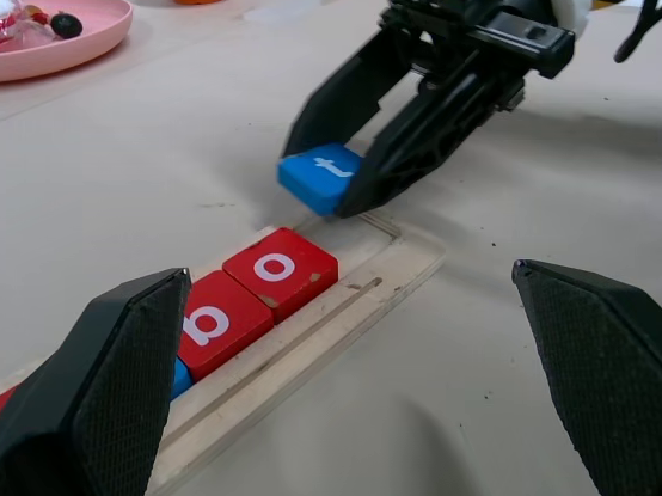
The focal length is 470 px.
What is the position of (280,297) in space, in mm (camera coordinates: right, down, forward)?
(-17, 16, 159)

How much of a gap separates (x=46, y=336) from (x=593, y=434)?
16.1cm

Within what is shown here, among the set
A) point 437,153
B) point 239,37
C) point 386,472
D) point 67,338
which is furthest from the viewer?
point 239,37

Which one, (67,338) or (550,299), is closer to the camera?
(67,338)

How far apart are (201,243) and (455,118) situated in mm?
110

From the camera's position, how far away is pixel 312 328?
0.160 m

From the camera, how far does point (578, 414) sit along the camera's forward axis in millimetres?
82

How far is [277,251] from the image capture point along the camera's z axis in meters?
0.176

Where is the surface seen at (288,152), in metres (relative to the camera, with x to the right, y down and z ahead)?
(-0.017, -0.039, 0.191)

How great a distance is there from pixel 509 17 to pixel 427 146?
52mm

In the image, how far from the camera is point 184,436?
0.417 feet

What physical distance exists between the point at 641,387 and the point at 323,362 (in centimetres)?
9.6

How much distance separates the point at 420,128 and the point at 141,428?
0.130m

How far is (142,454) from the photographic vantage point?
7.3 cm

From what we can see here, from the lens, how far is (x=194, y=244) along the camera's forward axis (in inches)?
7.64

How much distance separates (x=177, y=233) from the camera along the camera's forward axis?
20.0cm

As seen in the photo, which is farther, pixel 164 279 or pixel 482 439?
pixel 482 439

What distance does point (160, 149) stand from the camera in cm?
25.6

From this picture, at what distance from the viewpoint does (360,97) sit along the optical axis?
201mm

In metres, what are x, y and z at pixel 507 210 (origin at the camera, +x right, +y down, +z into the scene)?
(0.078, -0.016, 0.212)

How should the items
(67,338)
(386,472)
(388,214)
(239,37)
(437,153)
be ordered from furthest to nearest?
(239,37)
(388,214)
(437,153)
(386,472)
(67,338)

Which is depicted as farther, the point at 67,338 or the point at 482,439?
the point at 482,439

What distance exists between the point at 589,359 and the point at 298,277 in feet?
0.339
